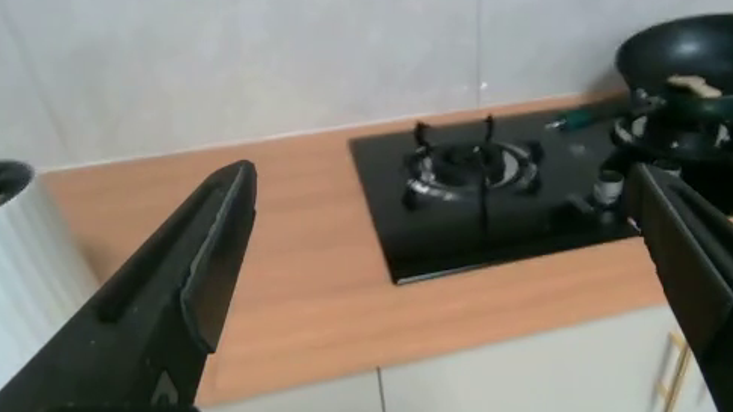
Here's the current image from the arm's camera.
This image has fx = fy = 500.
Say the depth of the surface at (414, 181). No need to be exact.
The depth is 29 in.
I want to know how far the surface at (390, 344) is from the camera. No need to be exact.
The depth is 19 in.
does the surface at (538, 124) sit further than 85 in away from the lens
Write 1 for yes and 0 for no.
0
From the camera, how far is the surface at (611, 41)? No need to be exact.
Around 38 in.
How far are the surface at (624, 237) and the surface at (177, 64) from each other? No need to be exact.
That's roughly 30 in.
